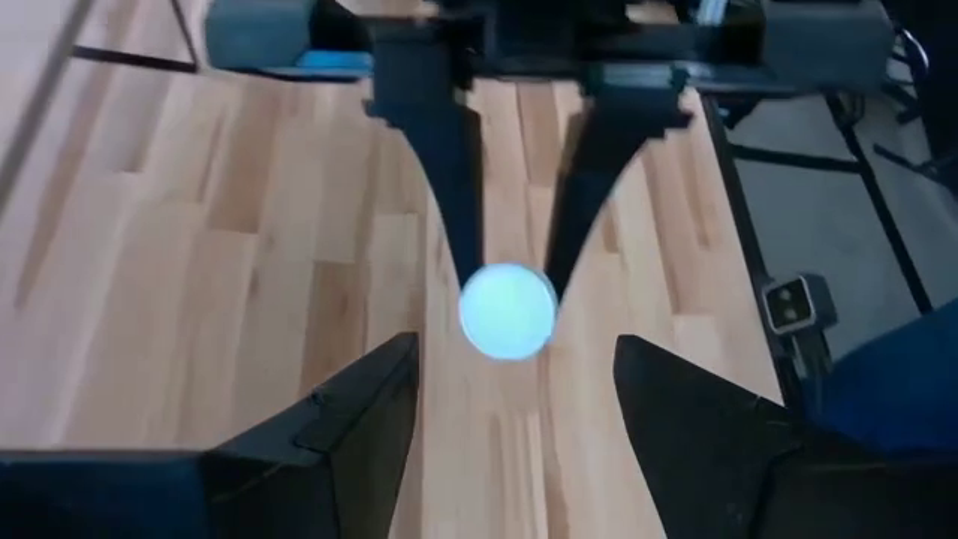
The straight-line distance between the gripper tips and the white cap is 19 mm.
